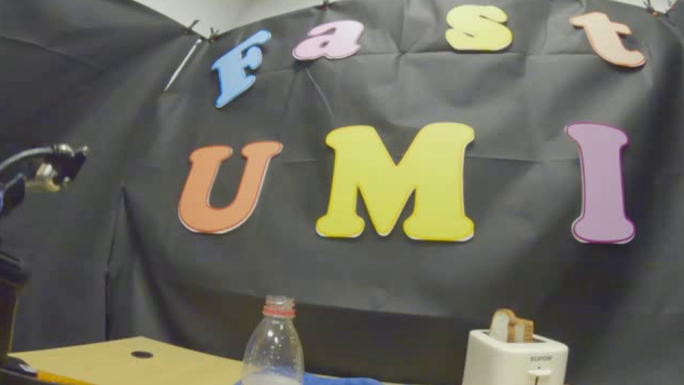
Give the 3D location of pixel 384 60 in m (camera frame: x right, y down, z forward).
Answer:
(0.109, -0.451, 0.988)

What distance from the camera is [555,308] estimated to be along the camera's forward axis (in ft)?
1.877

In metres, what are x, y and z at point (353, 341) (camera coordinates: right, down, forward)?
(0.023, 0.360, 0.705)

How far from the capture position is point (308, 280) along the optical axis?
79.1 cm

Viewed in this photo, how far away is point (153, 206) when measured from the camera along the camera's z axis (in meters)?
1.011

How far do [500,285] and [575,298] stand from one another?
162mm

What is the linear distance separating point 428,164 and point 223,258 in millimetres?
569

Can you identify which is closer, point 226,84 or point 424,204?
point 424,204

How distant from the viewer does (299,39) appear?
1217mm

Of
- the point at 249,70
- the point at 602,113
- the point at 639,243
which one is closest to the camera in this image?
the point at 639,243

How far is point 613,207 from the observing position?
0.557m

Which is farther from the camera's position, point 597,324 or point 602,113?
point 602,113

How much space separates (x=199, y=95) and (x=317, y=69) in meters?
0.506

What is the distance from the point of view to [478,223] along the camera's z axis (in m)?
0.684

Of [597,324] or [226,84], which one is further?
[226,84]

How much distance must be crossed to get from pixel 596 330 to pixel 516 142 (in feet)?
1.575

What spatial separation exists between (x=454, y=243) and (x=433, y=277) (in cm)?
9.1

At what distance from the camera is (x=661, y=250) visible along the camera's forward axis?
0.488m

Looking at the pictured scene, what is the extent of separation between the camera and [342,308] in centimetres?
73.6

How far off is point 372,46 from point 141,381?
1.133 metres

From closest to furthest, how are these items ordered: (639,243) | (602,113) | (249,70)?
1. (639,243)
2. (602,113)
3. (249,70)

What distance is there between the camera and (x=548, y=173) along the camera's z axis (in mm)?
650

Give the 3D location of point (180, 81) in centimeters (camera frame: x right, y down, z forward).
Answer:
(-67.4, -57.8, 133.8)
